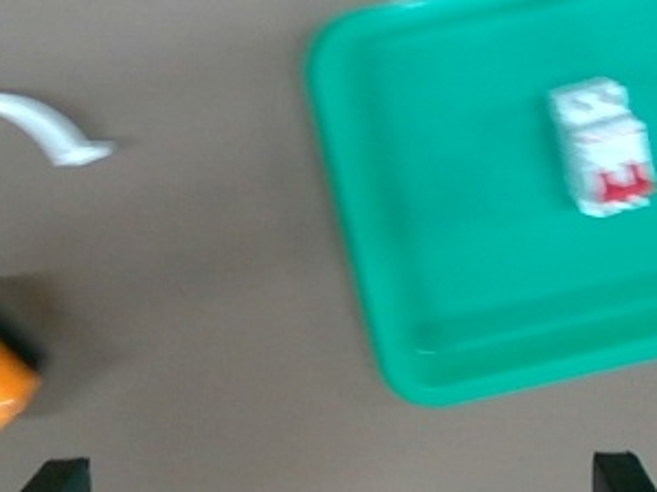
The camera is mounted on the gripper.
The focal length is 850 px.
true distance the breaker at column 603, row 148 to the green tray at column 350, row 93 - 0.153 meters.
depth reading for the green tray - 0.517 meters.
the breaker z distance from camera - 0.483 meters.
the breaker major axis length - 0.078 meters.
